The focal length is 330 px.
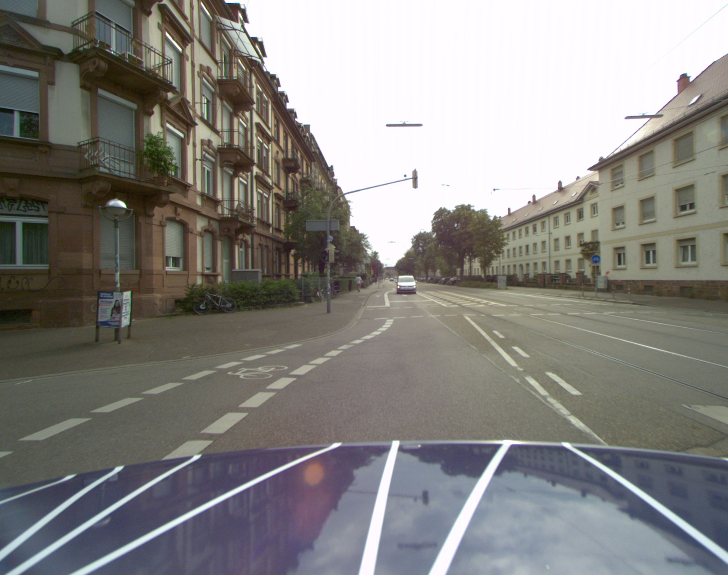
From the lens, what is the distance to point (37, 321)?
10607 mm

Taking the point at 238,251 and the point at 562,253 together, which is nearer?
the point at 238,251

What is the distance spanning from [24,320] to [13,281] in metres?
1.16

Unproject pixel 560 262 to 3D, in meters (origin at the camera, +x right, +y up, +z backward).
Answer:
(26.14, 3.30, -41.39)

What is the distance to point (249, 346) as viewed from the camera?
8956 millimetres

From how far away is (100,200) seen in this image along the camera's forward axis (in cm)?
1089

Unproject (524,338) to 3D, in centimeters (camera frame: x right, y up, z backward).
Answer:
(414, -131, -818)

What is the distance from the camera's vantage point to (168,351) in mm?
8610

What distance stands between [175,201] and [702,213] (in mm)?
26063

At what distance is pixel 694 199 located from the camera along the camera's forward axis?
1676 cm

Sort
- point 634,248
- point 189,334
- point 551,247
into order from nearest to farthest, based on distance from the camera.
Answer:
point 189,334 < point 634,248 < point 551,247

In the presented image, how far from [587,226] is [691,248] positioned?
19.9m

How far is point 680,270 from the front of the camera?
17748mm

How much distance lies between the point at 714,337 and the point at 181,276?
58.3ft

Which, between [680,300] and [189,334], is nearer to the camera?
[189,334]

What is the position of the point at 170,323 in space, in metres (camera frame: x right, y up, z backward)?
(-6.74, -1.24, -12.47)

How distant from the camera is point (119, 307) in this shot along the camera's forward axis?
28.2ft

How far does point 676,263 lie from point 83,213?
28.1 metres

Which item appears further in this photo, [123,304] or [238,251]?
[238,251]

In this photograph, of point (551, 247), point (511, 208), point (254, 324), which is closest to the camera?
point (254, 324)

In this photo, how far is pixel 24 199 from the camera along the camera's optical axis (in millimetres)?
10488

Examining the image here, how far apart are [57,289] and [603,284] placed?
3076 cm

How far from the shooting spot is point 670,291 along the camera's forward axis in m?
18.4
